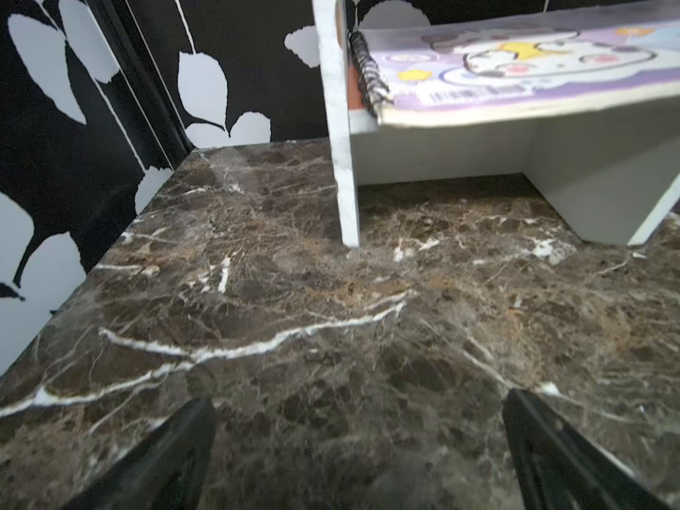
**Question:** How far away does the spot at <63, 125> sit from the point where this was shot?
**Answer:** Around 30.3 cm.

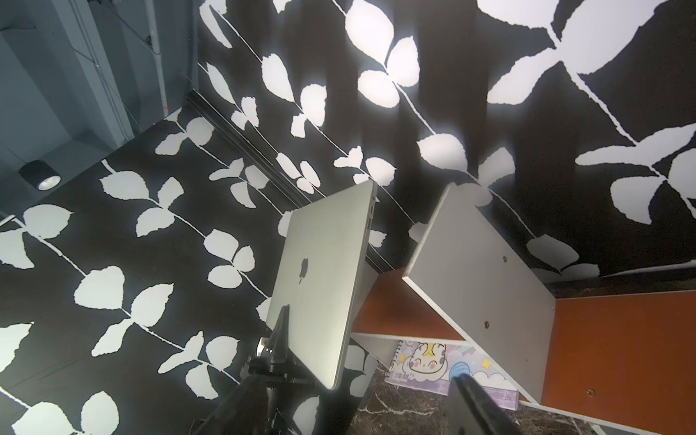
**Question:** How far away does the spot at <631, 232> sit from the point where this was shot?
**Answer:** Around 44.0 cm.

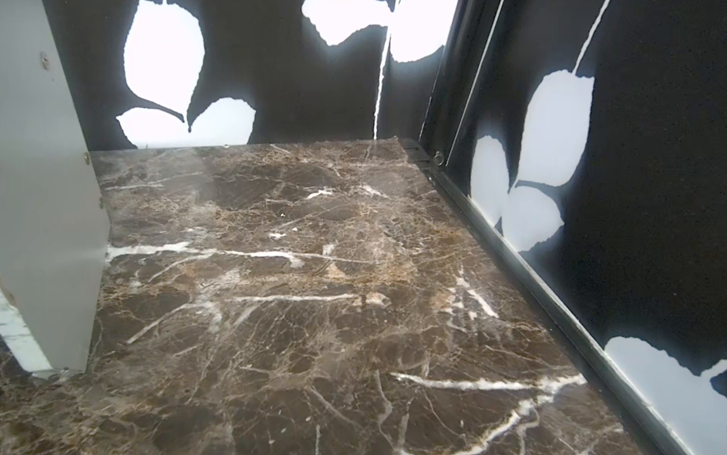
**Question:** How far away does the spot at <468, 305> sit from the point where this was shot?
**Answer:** Around 28.5 cm.

